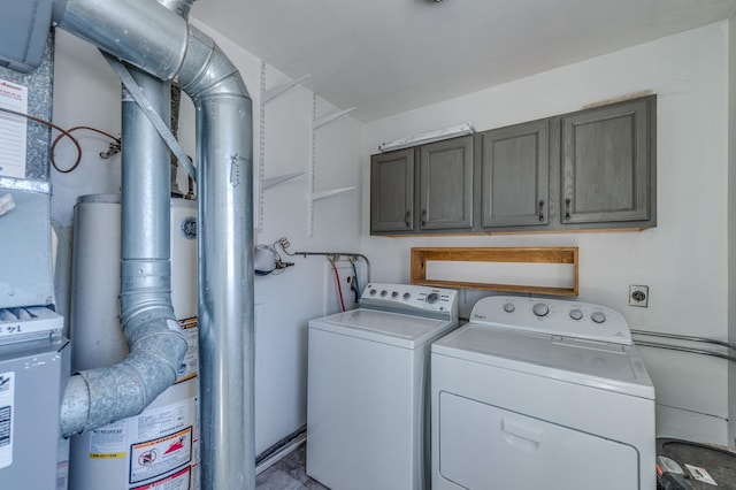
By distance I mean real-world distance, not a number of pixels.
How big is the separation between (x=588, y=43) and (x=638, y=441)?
193 cm

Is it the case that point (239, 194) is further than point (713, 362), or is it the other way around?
point (713, 362)

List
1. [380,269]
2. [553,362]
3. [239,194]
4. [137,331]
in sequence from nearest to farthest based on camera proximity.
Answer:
[137,331] < [239,194] < [553,362] < [380,269]

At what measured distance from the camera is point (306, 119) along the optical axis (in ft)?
7.37

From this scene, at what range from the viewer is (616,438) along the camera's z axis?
1.10 metres

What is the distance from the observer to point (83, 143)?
1.24m

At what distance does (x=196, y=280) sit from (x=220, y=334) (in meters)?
0.24

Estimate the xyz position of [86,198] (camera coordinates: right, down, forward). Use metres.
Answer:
(-0.91, -0.15, 1.01)

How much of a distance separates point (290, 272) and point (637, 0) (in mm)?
2280

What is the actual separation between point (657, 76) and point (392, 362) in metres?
2.10

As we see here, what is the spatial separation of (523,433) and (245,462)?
42.0 inches

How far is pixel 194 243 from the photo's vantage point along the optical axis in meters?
1.13

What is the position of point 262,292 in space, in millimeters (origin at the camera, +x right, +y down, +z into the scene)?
(-648, 294, 1909)

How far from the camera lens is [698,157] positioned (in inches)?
62.8

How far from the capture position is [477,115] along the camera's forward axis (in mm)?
2258

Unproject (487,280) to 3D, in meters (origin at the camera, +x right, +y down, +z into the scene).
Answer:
(0.85, 0.25, 2.22)

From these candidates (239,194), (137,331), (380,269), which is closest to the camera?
(137,331)

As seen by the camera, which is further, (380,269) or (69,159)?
(380,269)

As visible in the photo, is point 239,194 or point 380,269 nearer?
point 239,194

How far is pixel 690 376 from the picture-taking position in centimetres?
159

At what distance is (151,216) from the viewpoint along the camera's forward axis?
0.97 m

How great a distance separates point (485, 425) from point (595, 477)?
0.39m

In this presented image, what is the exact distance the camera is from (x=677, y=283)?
164cm
